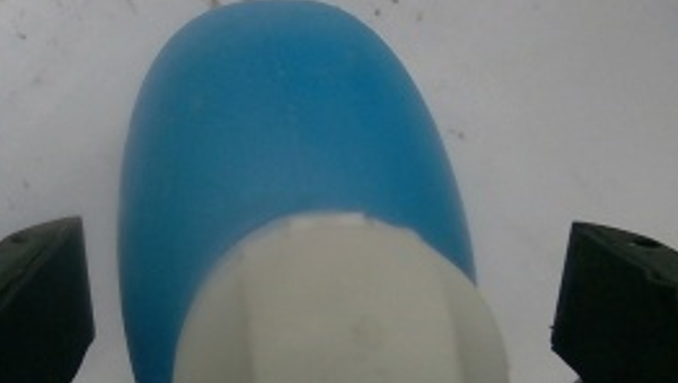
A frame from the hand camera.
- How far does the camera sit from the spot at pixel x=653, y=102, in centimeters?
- 26.9 centimeters
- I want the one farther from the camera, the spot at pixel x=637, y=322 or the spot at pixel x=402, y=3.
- the spot at pixel x=402, y=3
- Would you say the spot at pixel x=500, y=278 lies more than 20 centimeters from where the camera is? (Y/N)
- Y
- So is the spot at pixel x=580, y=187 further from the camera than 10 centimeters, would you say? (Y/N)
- Y
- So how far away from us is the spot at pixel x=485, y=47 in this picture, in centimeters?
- 25.3 centimeters
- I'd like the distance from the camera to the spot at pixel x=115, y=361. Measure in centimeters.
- 22.8 centimeters
